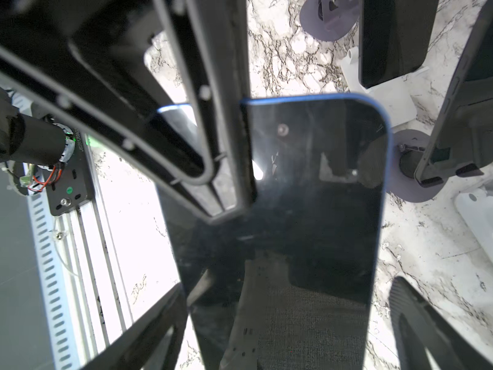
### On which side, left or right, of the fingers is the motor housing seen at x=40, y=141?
left

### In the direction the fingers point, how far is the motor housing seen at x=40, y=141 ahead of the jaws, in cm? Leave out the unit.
22.7

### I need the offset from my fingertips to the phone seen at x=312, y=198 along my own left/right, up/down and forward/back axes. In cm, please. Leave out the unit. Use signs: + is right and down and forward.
(1.1, -5.6, -1.1)

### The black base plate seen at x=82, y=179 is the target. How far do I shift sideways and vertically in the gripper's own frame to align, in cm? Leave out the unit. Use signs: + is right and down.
(-29.7, 5.8)

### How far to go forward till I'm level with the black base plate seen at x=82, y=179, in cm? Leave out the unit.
22.4

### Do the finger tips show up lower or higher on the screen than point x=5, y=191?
lower

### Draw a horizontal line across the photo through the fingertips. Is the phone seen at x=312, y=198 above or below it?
above

